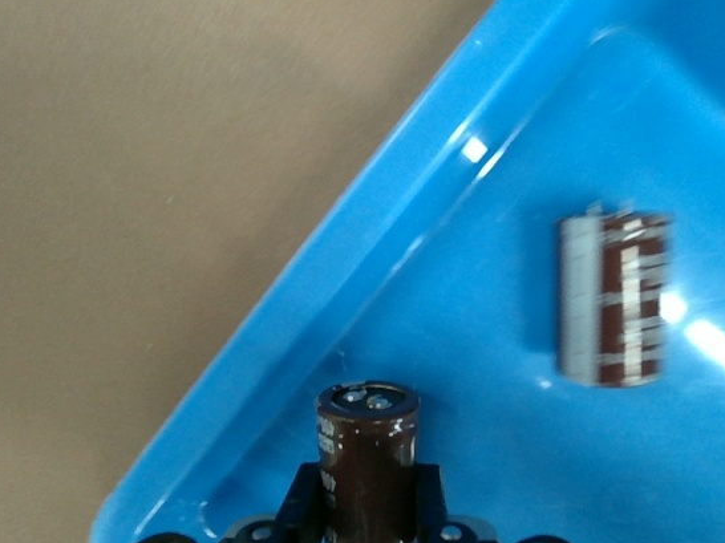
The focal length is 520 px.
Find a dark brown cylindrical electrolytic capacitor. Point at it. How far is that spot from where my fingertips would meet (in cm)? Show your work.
Where the fingertips would meet: pixel (368, 512), depth ≈ 16.4 cm
Dark brown cylindrical electrolytic capacitor: pixel (365, 418), depth ≈ 13.5 cm
Forward = object depth − fingertip depth = 13.5 − 16.4 = -2.9 cm
Right of the fingertips ≈ 0.1 cm
Down from the fingertips ≈ -3.6 cm
Distance = √(forward² + right² + down²) = √((-2.9)² + 0.1² + (-3.6)²) = 4.6 cm
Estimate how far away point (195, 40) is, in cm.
15.3
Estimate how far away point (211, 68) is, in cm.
15.4
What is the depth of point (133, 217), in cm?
16.5
